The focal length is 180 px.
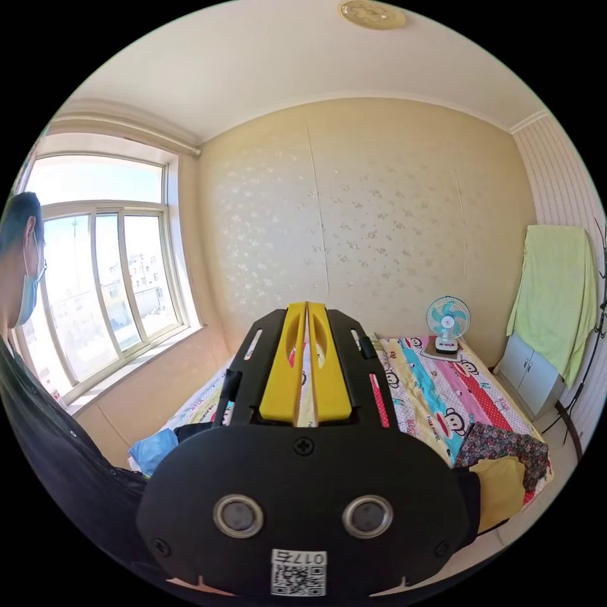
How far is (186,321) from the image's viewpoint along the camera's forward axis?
1.741 meters

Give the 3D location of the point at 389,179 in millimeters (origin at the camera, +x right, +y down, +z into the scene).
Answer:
(752, -1108, 1153)

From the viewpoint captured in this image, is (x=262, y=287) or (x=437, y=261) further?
(x=262, y=287)

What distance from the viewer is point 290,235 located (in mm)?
1527

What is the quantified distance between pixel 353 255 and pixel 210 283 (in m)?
1.579

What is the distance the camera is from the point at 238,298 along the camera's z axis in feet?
6.102

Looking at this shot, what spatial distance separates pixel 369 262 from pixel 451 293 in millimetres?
847

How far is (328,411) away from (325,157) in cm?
183.1

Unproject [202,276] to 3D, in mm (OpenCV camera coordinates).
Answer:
(-1115, -375, 1793)

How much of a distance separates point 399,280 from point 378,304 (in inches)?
11.34

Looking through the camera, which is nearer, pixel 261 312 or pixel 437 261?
pixel 437 261

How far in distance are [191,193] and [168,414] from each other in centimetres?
228.6

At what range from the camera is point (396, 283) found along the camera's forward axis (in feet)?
4.633

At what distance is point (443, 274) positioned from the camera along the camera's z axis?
4.140ft

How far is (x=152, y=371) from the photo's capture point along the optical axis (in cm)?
110.9

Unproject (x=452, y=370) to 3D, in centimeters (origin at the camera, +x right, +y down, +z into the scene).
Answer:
(110.0, 44.1, 96.5)

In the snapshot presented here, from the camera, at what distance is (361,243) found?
54.93 inches

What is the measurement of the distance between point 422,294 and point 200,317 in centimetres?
221.9

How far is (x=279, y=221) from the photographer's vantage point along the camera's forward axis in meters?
1.513

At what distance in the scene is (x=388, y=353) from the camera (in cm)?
136.3
